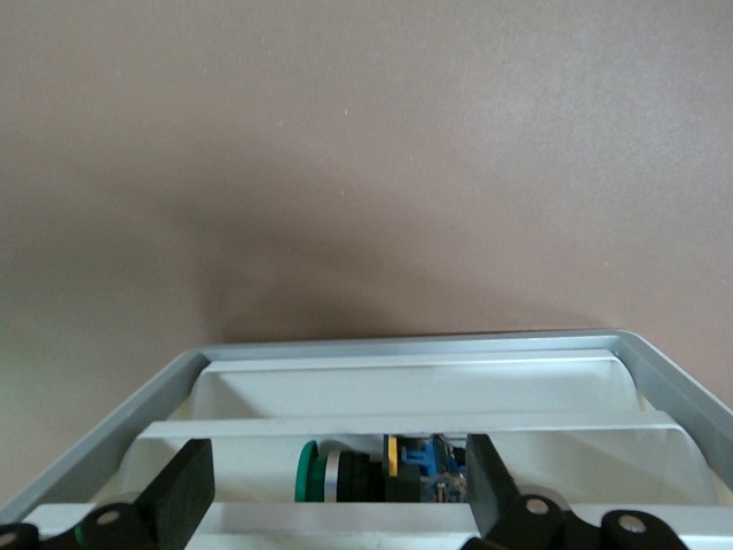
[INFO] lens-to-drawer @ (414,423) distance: 19.9 cm
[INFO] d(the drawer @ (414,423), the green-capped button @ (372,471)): 2.8 cm
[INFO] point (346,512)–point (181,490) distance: 5.4 cm
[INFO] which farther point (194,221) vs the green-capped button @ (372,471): point (194,221)
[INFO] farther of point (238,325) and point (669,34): point (238,325)
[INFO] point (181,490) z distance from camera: 12.6 cm
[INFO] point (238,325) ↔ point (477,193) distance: 17.8 cm
